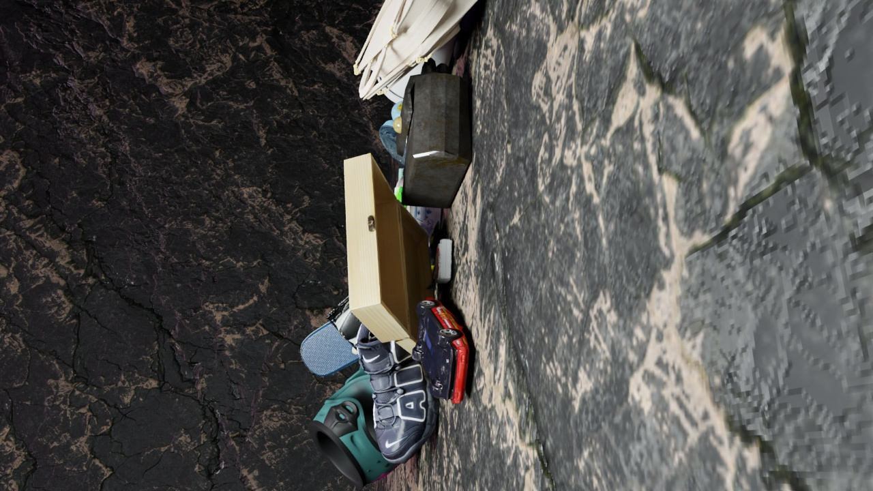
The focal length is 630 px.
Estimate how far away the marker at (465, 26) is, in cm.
92.2
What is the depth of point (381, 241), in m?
0.92
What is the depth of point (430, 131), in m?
0.88
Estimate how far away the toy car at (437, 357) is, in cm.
80.6
